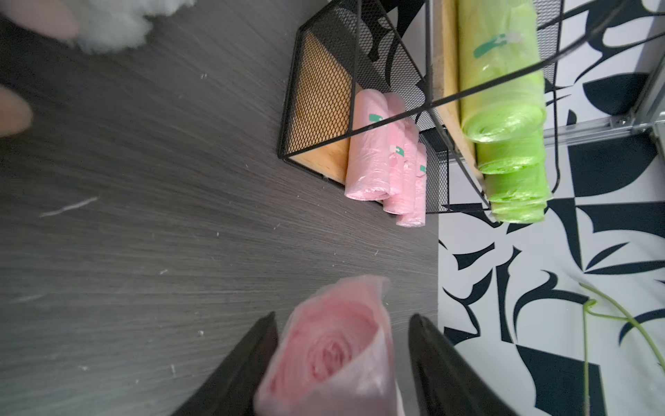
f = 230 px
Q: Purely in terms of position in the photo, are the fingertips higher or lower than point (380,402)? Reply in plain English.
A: The fingertips are higher in the photo.
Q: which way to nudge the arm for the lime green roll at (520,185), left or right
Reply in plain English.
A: Aligning the TCP with the lime green roll at (520,185) requires a shift to the right.
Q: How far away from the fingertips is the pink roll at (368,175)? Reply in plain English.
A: From the fingertips, the distance to the pink roll at (368,175) comes to 8.2 in.
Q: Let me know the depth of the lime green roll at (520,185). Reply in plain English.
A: In this image, the depth of the lime green roll at (520,185) is roughly 9.3 in.
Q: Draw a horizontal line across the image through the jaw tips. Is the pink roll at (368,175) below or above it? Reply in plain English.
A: The pink roll at (368,175) appears above the jaw tips in the image.
